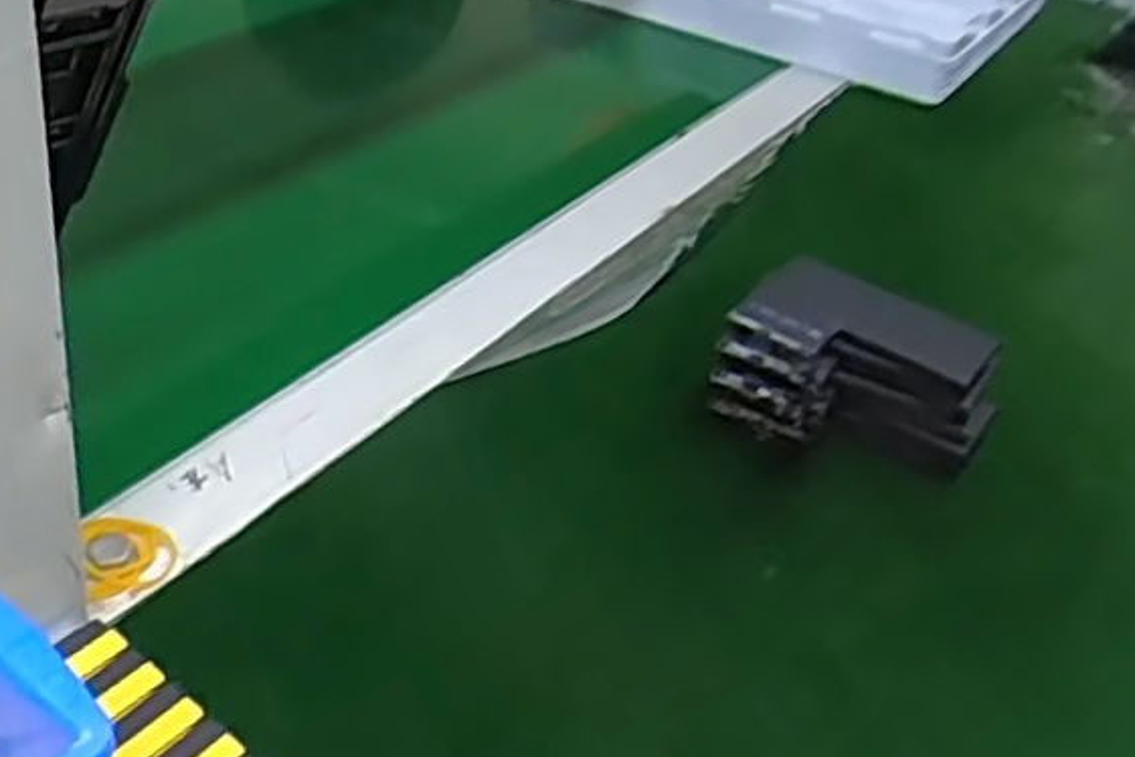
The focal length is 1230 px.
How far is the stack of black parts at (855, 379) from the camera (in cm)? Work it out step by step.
Endpoints: (726, 314), (990, 424)
True size ≈ 10.8 cm
Size in pixels = sqrt((990 - 726)^2 + (424 - 314)^2) = 286 px
Distance = focal length * true size / size in pixels = 1230 * 10.8 / 286 = 46.4 cm
